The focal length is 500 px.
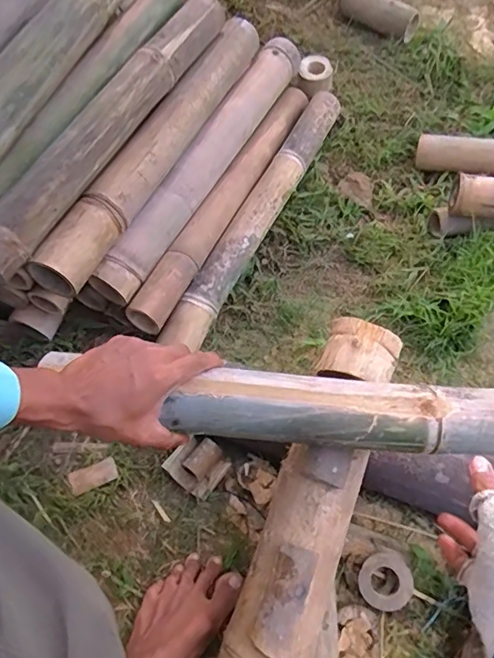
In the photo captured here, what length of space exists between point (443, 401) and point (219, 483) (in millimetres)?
329

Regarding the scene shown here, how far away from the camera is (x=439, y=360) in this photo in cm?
77.2

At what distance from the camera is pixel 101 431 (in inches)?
17.79

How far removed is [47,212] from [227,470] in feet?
1.36

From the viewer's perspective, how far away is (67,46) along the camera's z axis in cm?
71.0

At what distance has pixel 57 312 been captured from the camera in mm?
739

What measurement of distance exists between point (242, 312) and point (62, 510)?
0.39m

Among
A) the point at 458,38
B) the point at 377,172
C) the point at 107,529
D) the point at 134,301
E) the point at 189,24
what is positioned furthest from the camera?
the point at 458,38

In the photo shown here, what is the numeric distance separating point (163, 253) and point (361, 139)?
0.50 m

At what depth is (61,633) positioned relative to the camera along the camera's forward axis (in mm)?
387

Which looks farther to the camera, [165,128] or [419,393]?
[165,128]

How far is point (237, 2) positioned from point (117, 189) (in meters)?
0.83

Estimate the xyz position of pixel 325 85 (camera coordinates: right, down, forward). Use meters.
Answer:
(0.163, -0.505, 1.041)

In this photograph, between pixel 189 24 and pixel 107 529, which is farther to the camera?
pixel 189 24

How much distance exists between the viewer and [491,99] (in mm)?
1033

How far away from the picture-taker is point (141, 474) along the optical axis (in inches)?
27.24

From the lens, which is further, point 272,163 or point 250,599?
point 272,163

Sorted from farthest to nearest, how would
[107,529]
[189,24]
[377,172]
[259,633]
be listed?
[377,172] > [189,24] > [107,529] > [259,633]

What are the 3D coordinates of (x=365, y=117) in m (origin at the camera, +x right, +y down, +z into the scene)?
(0.243, -0.434, 1.027)

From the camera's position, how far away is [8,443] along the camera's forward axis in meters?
0.71

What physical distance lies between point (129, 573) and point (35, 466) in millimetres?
201

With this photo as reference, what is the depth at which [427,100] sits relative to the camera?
3.436 ft

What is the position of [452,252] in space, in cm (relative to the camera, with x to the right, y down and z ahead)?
(34.3, -12.8, 83.7)
